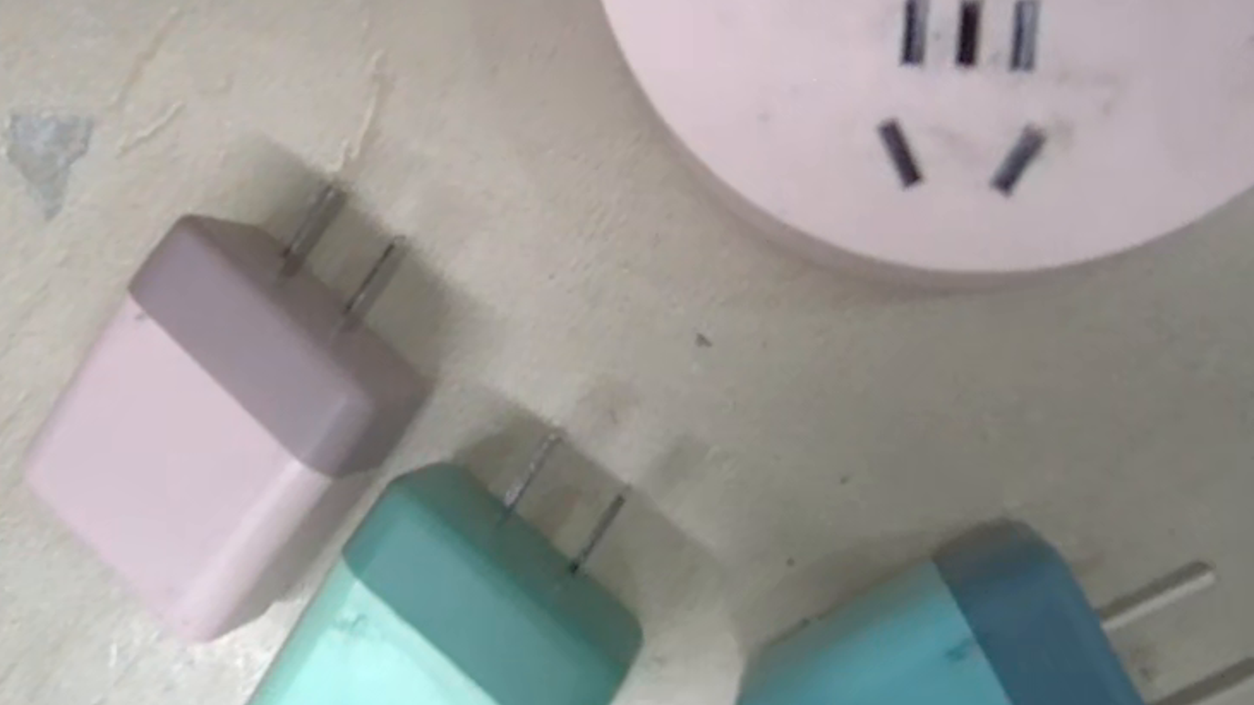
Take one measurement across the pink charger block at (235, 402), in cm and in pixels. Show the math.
True span: about 4.2 cm
Opposite edges: (114, 319), (359, 487)
Apparent span = sqrt((359 - 114)^2 + (487 - 319)^2) = 297 px
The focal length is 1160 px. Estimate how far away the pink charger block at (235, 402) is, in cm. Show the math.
Depth = focal length * true span / apparent span = 1160 * 4.2 / 297 = 16.4 cm
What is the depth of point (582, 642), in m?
0.153
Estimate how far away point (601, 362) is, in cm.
17.9
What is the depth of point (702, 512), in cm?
17.5
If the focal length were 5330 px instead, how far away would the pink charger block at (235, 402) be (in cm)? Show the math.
Depth = focal length * true span / apparent span = 5330 * 4.2 / 297 = 75.4 cm
